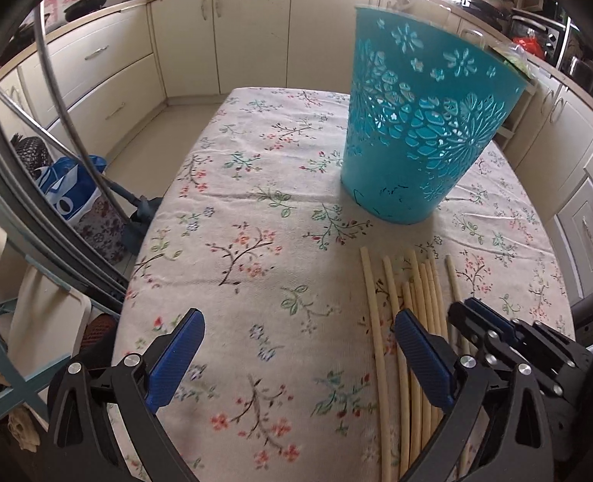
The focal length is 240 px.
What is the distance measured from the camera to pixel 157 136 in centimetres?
98.2

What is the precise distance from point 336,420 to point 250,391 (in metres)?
0.06

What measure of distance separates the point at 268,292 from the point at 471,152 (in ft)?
0.55

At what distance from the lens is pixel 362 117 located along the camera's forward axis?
145mm

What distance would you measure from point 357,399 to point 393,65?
0.646 feet

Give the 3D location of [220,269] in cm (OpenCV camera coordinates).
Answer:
(-5.4, 2.0, 16.0)

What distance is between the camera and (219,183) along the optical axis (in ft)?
0.68

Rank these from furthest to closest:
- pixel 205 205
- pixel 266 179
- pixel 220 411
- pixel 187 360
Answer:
pixel 266 179 → pixel 205 205 → pixel 220 411 → pixel 187 360

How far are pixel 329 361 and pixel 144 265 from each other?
15.1 cm

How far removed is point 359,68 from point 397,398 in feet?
0.71

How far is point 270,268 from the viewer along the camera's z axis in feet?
0.54

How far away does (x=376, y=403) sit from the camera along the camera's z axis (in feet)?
0.38

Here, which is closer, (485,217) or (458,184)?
(485,217)

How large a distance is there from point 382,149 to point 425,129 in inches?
1.44

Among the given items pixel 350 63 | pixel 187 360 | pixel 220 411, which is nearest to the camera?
pixel 187 360

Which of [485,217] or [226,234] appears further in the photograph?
[485,217]

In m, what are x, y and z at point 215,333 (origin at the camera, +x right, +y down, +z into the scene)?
(-0.052, 0.058, 0.135)

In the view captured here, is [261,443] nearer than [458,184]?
Yes

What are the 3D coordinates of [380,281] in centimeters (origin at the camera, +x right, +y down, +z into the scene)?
(6.2, 3.0, 16.5)

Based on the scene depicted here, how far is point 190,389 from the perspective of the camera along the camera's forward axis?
0.11m

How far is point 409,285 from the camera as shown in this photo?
0.16m

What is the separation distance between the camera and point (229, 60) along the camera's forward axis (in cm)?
90.4

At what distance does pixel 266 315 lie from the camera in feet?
0.48
